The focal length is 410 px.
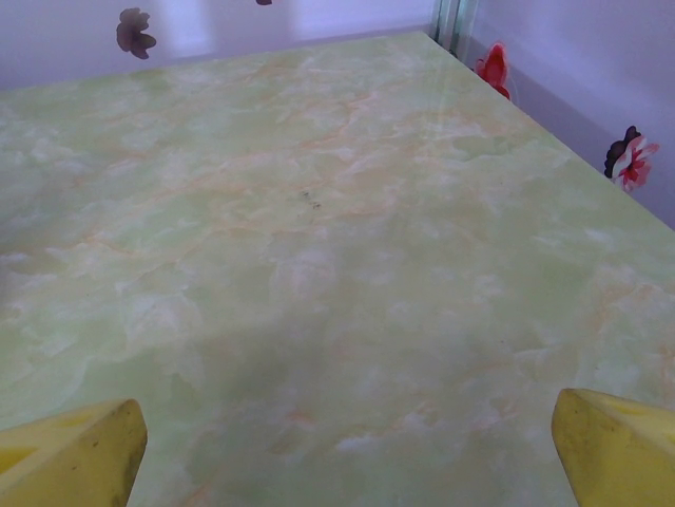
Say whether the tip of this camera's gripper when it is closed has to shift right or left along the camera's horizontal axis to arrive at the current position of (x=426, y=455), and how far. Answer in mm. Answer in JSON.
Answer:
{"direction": "right", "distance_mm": 30}

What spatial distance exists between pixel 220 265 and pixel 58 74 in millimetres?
304

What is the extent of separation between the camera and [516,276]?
0.680 ft

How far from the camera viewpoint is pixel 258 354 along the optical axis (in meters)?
0.18

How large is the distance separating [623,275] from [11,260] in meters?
0.32

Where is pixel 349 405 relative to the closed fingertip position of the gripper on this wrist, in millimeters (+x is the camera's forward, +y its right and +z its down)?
(70, 2, 24)

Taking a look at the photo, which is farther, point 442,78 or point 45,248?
point 442,78

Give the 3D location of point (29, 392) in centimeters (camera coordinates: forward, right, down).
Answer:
(16.7, -12.8, 5.7)

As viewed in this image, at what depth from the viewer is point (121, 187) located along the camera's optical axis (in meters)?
0.26

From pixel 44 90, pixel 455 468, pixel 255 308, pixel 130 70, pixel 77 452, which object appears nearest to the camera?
pixel 77 452

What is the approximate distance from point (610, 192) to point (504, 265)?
0.330ft

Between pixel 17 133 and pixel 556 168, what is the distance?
0.38 meters

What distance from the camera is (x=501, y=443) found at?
0.503ft

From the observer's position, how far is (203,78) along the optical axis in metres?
0.36

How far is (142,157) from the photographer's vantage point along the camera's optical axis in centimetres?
27.7

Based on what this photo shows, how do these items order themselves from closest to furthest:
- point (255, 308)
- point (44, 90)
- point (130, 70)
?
point (255, 308)
point (44, 90)
point (130, 70)

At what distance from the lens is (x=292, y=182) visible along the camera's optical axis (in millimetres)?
258

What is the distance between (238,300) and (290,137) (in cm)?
14.2

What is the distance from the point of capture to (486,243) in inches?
8.75

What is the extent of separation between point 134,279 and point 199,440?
0.09 m

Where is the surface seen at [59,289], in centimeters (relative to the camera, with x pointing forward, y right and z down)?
(20.2, -13.9, 1.8)

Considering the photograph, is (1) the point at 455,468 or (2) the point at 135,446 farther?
(1) the point at 455,468

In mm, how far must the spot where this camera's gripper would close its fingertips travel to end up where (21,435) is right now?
63

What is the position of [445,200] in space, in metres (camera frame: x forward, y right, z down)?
(0.246, 0.063, -0.032)

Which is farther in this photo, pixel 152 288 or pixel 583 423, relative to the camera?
pixel 152 288

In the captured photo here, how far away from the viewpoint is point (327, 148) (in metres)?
0.28

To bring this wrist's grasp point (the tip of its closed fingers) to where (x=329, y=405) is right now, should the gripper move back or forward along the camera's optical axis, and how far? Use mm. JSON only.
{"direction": "forward", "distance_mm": 71}
